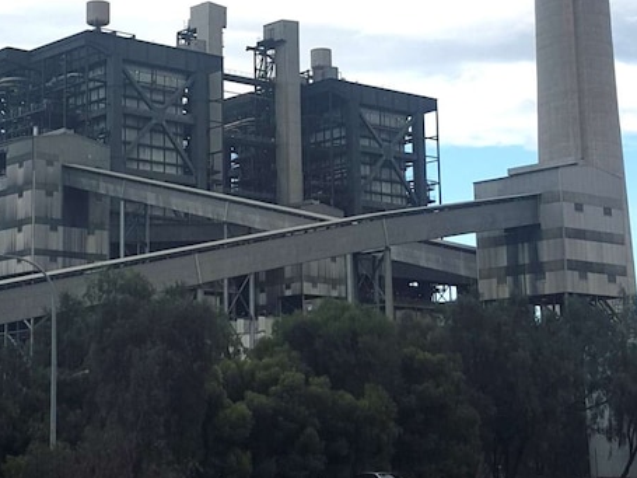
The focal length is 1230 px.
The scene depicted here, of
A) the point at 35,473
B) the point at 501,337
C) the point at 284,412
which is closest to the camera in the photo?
the point at 35,473

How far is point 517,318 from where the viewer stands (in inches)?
3141

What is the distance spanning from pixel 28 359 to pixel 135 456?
91.7ft

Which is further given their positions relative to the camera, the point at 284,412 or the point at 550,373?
the point at 550,373

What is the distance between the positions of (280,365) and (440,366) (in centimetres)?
1035

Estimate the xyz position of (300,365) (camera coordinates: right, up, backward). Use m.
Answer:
(-1.00, -6.86, -67.32)

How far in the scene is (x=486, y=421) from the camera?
77.0 metres

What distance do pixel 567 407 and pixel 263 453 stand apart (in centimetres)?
2481

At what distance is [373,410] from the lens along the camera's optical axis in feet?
218

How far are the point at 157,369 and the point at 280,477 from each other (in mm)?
16533

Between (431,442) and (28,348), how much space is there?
77.7 ft

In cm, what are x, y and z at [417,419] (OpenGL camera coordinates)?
(557, -1016, -7013)

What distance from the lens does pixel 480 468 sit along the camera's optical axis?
79.5 metres

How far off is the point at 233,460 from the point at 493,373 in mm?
22270

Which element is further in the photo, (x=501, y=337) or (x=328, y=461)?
(x=501, y=337)

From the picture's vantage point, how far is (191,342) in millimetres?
52238

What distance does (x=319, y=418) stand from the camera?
6549 centimetres

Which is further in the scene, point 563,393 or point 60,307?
point 563,393

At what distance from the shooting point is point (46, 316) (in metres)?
69.3

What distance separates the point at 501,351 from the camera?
77.1 meters

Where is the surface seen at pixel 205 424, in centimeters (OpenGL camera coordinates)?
(-558, -910, -6063)

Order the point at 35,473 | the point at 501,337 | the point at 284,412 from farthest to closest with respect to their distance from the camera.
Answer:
the point at 501,337 → the point at 284,412 → the point at 35,473

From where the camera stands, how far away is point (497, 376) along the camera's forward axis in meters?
76.9
